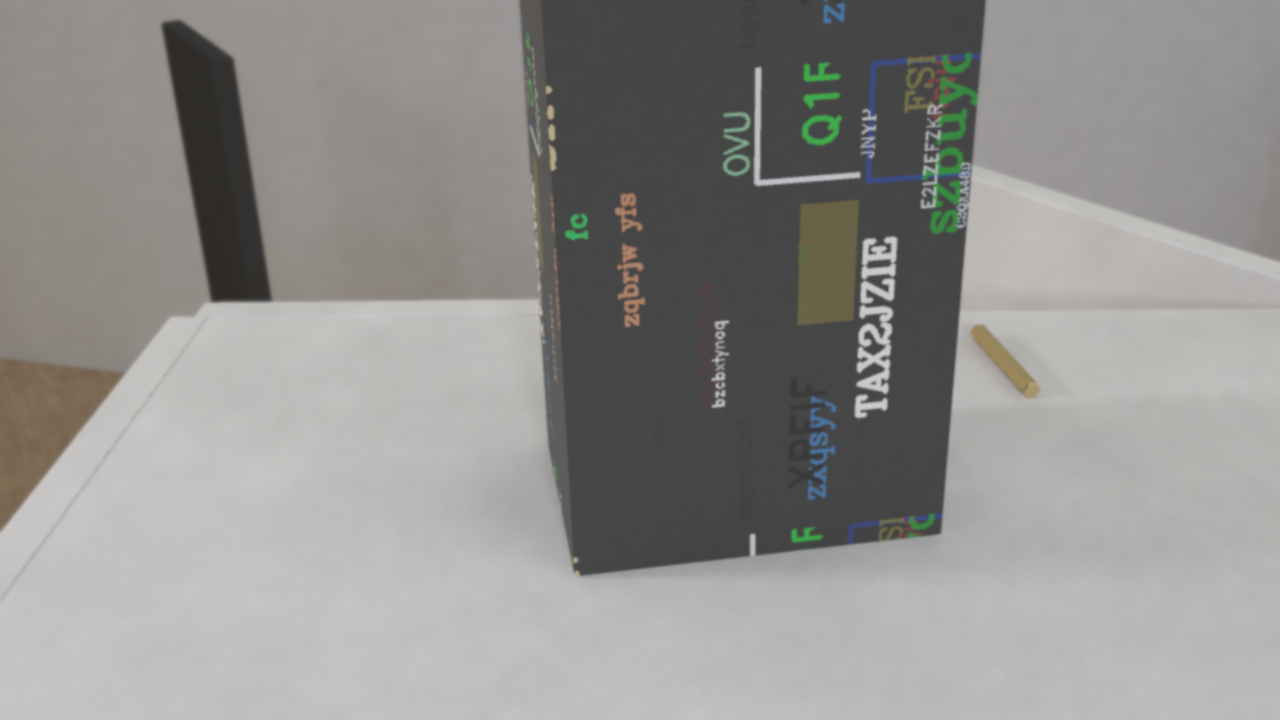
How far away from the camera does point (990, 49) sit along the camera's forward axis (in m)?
2.826

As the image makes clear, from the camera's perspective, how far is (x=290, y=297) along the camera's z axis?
3.579m

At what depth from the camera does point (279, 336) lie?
19.35 inches

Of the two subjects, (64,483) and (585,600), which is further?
(64,483)

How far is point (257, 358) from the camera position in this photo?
0.476m

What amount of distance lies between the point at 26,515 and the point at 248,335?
0.120m

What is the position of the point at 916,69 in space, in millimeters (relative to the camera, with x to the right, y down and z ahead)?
(62, -65, 312)

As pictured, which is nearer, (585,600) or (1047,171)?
(585,600)

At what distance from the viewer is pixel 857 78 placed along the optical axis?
0.310m

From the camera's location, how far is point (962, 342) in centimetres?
47.3

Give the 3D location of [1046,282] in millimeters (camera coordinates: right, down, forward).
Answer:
(175, -33, 603)

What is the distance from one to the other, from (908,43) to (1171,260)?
28.4 cm

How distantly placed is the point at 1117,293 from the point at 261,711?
397mm

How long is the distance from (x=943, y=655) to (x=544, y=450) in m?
0.140

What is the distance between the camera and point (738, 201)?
0.319 meters

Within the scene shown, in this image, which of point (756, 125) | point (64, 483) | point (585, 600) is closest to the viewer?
point (756, 125)

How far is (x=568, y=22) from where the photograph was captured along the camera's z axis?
0.967 ft

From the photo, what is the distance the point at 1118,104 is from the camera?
280.4 centimetres

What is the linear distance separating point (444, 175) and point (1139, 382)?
2955 mm

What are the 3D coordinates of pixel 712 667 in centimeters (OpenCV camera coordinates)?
(1.7, 7.1, 32.5)

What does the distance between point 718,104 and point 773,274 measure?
0.044 metres

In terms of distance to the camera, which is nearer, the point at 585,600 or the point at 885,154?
the point at 885,154

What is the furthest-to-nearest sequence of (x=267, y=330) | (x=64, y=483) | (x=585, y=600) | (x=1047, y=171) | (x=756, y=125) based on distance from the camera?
(x=1047, y=171) > (x=267, y=330) > (x=64, y=483) > (x=585, y=600) > (x=756, y=125)
